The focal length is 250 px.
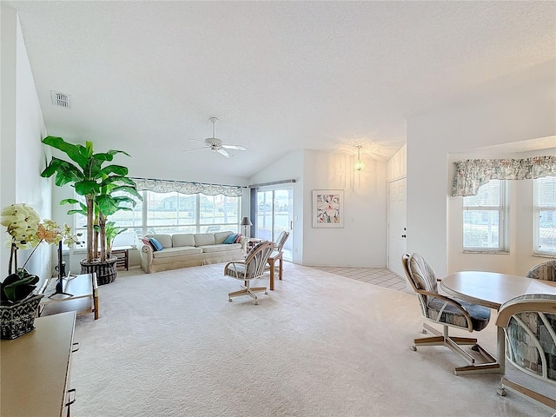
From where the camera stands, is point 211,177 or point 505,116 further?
point 211,177

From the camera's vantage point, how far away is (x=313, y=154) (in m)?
6.36

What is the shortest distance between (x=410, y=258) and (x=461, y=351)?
91cm

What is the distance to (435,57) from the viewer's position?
2713 millimetres

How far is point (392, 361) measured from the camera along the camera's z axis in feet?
7.61

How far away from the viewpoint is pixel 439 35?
7.90 feet

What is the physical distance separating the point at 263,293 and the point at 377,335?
1.96 meters

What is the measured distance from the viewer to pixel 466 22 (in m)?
2.25

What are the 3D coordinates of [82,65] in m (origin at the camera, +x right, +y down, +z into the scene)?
(-2.37, -1.73, 3.04)

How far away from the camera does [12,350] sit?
3.65 ft

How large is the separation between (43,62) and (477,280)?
17.3ft

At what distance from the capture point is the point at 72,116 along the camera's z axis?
167 inches

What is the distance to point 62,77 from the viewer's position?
128 inches

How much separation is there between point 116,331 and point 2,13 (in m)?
3.23

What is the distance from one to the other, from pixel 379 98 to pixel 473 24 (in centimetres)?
141

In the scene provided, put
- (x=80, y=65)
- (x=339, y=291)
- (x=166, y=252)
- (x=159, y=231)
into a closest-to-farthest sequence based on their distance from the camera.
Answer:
(x=80, y=65) → (x=339, y=291) → (x=166, y=252) → (x=159, y=231)

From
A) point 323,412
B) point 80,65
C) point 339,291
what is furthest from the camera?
point 339,291

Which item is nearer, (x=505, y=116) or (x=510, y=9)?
(x=510, y=9)

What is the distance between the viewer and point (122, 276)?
5.21 metres

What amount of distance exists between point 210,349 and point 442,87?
4.17m

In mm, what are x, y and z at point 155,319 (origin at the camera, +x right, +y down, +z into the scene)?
(-1570, 1415, 3197)

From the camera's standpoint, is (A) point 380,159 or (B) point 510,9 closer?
(B) point 510,9

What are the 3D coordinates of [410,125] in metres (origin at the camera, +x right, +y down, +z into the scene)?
(2.20, -1.38, 4.16)
